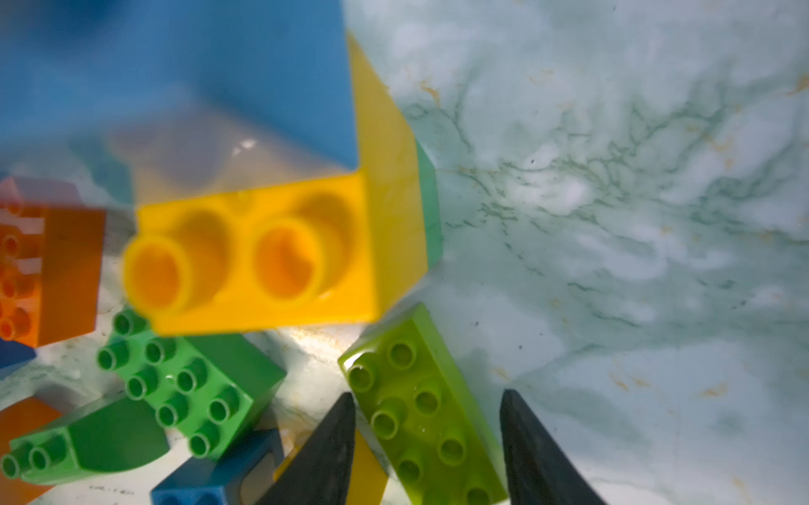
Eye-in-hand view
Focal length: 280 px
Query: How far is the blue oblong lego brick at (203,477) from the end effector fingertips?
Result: 85mm
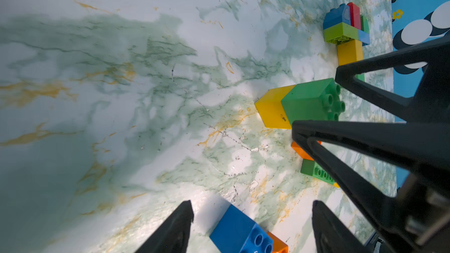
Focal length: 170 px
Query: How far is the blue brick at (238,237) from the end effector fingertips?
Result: 61mm
